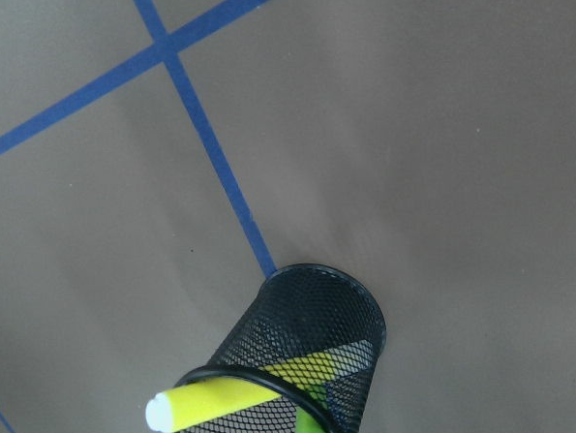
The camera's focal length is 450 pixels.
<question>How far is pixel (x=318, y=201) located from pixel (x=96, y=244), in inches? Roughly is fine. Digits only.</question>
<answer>7</answer>
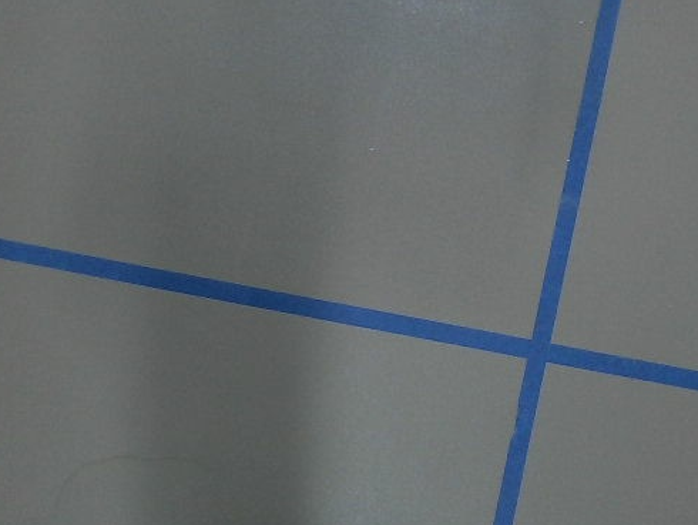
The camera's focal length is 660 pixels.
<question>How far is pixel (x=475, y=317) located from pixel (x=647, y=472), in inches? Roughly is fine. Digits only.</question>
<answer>5</answer>
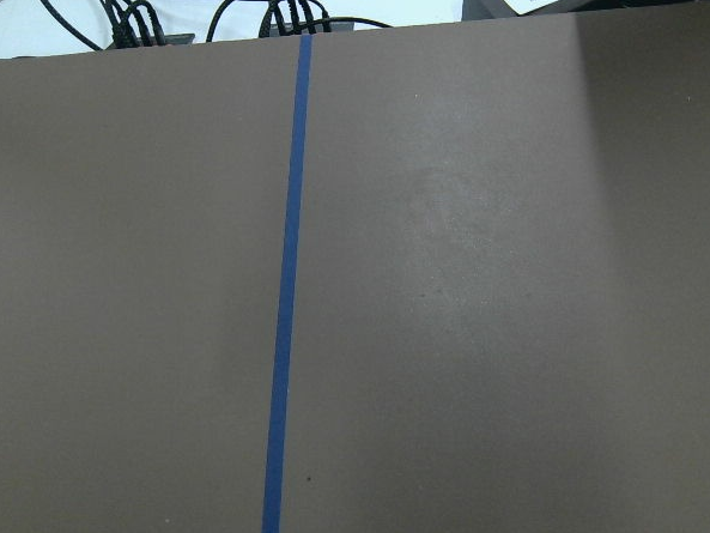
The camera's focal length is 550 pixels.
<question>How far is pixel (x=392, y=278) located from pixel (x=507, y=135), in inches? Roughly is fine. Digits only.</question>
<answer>5</answer>
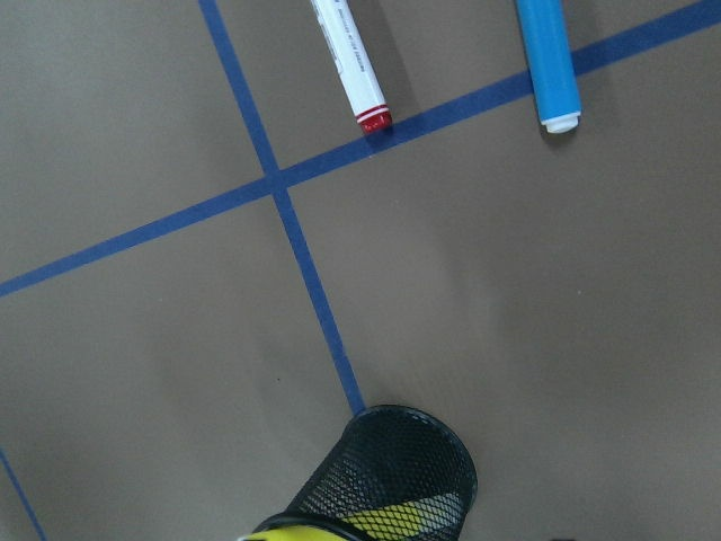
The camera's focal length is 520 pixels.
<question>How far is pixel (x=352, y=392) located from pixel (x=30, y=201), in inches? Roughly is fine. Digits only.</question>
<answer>11</answer>
